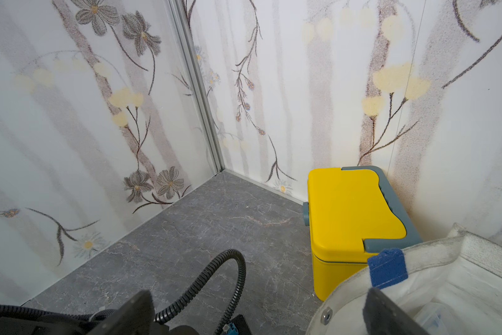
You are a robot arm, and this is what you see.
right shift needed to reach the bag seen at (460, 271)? Yes.
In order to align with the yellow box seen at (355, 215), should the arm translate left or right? Right.
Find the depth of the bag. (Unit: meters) About 0.22 m.
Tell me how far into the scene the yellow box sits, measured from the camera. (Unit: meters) About 0.37 m.
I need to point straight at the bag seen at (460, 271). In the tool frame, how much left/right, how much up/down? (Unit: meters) 0.22 m to the right, 0.09 m down.
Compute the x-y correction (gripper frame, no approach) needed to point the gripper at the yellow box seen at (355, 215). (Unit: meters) 0.17 m to the right, 0.12 m down.
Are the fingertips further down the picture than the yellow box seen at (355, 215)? Yes.
